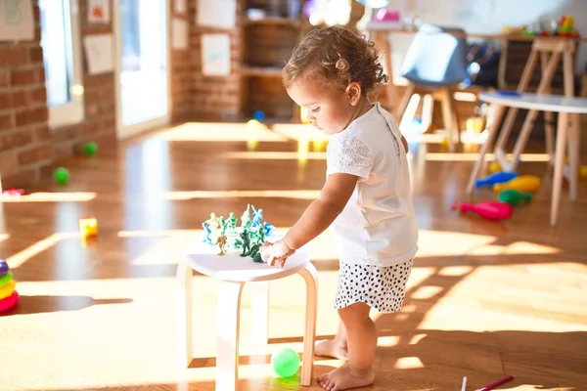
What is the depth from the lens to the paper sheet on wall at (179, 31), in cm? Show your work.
Opposite edges: (180, 18), (179, 49)
Physical span across the view: about 23.5 cm
Apparent span = sqrt((180 - 179)^2 + (49 - 18)^2) = 31 px
Focal length: about 580 px
Distance from the camera = focal length * physical span / apparent span = 580 * 23.5 / 31 = 439.7 cm
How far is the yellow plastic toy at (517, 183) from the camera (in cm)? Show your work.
Opposite edges: (493, 185), (540, 184)
Physical span across the view: about 22.1 cm
Apparent span = sqrt((540 - 493)^2 + (185 - 184)^2) = 47 px
Distance from the camera = focal length * physical span / apparent span = 580 * 22.1 / 47 = 272.7 cm
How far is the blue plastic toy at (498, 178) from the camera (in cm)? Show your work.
Opposite edges: (474, 184), (517, 173)
Physical span across the view: about 21.0 cm
Apparent span = sqrt((517 - 474)^2 + (184 - 173)^2) = 44 px
Distance from the camera = focal length * physical span / apparent span = 580 * 21.0 / 44 = 276.8 cm
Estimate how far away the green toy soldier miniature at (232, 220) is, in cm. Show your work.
Opposite edges: (231, 212), (231, 231)
Physical span across the view: about 4.1 cm
Apparent span = 231 - 212 = 19 px
Distance from the camera = focal length * physical span / apparent span = 580 * 4.1 / 19 = 125.2 cm
